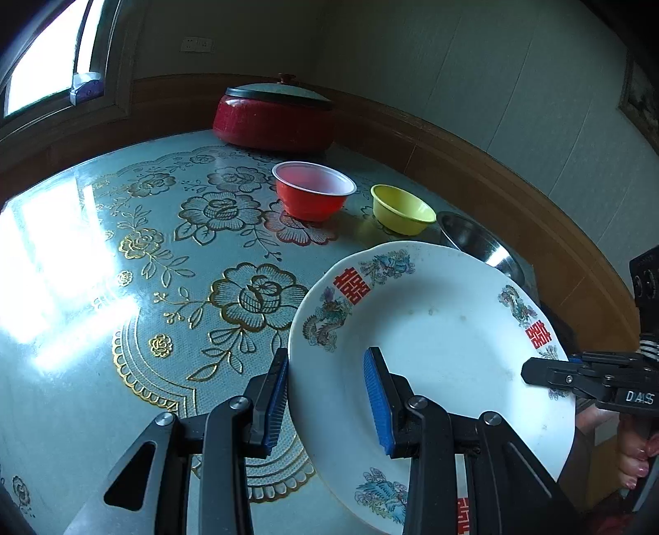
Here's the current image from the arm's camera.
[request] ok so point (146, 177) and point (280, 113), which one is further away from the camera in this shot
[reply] point (280, 113)
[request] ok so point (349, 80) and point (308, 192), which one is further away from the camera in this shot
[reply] point (349, 80)
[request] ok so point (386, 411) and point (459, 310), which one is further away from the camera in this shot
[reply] point (459, 310)
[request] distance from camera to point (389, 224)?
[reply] 381 mm
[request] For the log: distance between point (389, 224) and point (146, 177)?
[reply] 423 mm
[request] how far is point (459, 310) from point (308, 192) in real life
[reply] 213 mm
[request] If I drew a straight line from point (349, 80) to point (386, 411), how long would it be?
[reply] 1638 mm
